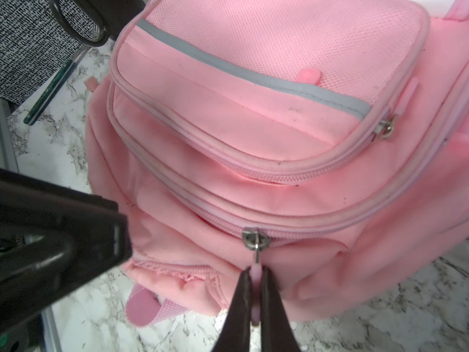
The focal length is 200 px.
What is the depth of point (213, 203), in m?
0.108
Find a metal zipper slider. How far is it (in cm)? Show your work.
Pixel: (256, 241)
Edges: (247, 248), (266, 236)
Apparent size = √((266 - 247)² + (248 - 236)²) = 22 px
Actual size ≈ 1.1 cm
Depth = focal length × actual size / apparent size = 200 × 1.1 / 22 = 10.0 cm
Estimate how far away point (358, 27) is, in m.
0.113
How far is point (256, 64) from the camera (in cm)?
12.5
